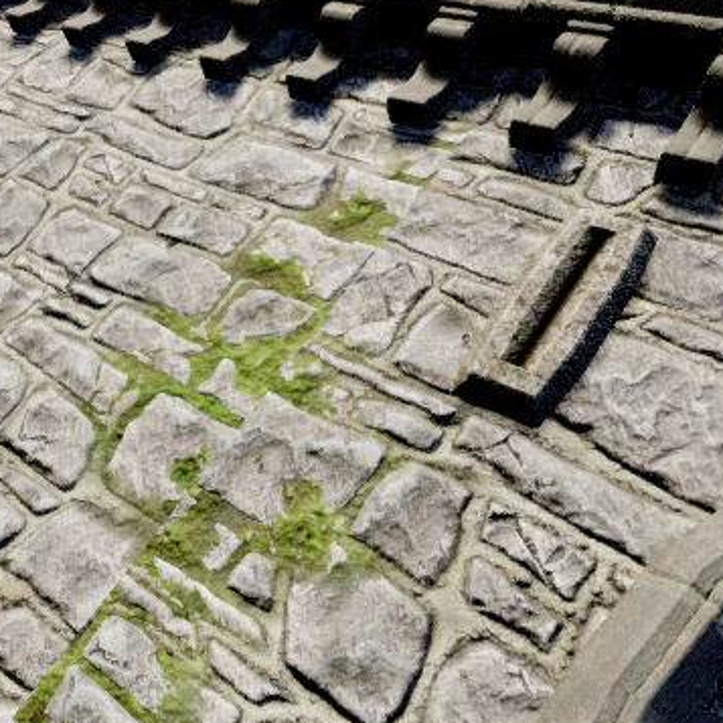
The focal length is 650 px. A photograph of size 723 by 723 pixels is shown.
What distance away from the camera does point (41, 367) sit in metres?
4.61

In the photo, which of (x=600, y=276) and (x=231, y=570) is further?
(x=600, y=276)

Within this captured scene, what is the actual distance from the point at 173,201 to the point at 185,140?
75 centimetres

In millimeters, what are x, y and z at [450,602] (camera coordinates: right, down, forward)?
(449, 1246, 3279)

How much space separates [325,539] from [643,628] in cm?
158

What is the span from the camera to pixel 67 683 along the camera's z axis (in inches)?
126

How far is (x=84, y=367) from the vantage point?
4.55m

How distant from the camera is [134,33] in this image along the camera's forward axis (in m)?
6.69

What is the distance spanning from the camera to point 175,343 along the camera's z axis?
4571 mm

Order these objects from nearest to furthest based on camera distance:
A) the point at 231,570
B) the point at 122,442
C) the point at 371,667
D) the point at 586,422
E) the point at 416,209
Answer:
1. the point at 371,667
2. the point at 231,570
3. the point at 586,422
4. the point at 122,442
5. the point at 416,209

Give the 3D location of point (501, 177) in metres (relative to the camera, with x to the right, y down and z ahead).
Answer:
(0.93, -1.24, 5.00)

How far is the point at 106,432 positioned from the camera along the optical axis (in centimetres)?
420

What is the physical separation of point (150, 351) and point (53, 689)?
2343 millimetres

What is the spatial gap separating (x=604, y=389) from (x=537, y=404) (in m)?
0.40

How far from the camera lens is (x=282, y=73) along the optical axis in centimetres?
621

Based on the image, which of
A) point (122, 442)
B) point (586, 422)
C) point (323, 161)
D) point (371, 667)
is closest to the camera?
point (371, 667)

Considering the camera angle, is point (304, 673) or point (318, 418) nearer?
point (304, 673)

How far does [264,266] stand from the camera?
192 inches

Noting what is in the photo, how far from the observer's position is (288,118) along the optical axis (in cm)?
583

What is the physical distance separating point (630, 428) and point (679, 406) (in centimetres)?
28

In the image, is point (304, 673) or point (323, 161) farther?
point (323, 161)

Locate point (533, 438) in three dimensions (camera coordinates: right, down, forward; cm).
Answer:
(94, 46, 378)

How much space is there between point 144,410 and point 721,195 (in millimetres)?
3915
